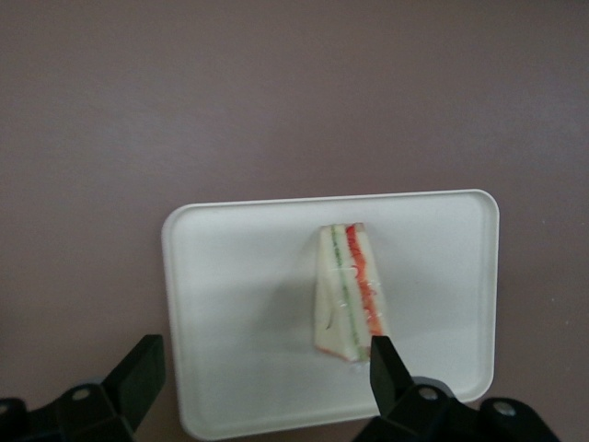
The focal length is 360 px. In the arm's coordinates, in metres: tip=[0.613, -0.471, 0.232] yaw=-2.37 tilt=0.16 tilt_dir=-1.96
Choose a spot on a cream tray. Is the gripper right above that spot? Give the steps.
Cream tray: pixel (239, 276)
Where the gripper would land: (253, 254)
Error right in the image ≈ -0.015 m
Error up in the image ≈ -0.024 m
Image right, in the arm's axes = (cos(yaw), sin(yaw)) = (cos(-2.37), sin(-2.37)) = (-0.717, -0.697)
Image up, in the arm's axes = (-sin(yaw), cos(yaw)) = (0.697, -0.717)
Move = error right * image right + error up * image up = -0.015 * (-0.717, -0.697) + (-0.024) * (0.697, -0.717) = (-0.006, 0.028) m
Target = tip + move = (0.613, -0.471) + (-0.006, 0.028) = (0.607, -0.443) m
Length of the move = sqrt((-0.006)^2 + 0.028^2) = 0.029 m
Lined up (within 0.02 m)? 0.029 >= 0.02, so no
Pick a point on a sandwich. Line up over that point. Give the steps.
Sandwich: pixel (348, 290)
Where the gripper would land: (253, 254)
Error right in the image ≈ 0.090 m
Error up in the image ≈ -0.031 m
Image right, in the arm's axes = (cos(yaw), sin(yaw)) = (cos(-2.37), sin(-2.37)) = (-0.717, -0.697)
Image up, in the arm's axes = (-sin(yaw), cos(yaw)) = (0.697, -0.717)
Move = error right * image right + error up * image up = 0.090 * (-0.717, -0.697) + (-0.031) * (0.697, -0.717) = (-0.086, -0.041) m
Target = tip + move = (0.613, -0.471) + (-0.086, -0.041) = (0.527, -0.512) m
Length of the move = sqrt((-0.086)^2 + (-0.041)^2) = 0.095 m
Lined up before moving (within 0.02 m)? 0.095 >= 0.02, so no
